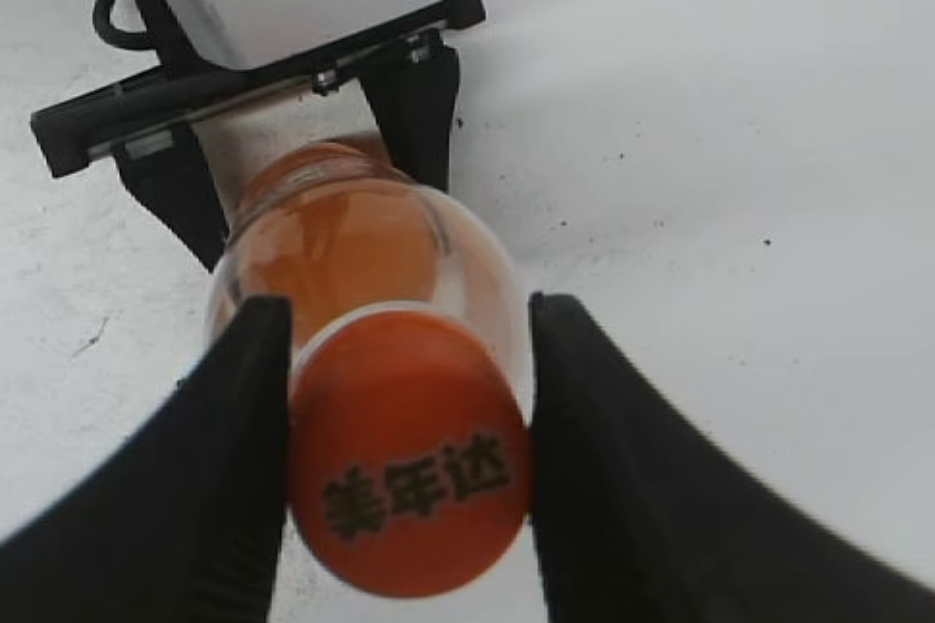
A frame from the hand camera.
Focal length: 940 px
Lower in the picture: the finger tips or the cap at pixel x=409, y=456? the cap at pixel x=409, y=456
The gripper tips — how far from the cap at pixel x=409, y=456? 1.4cm
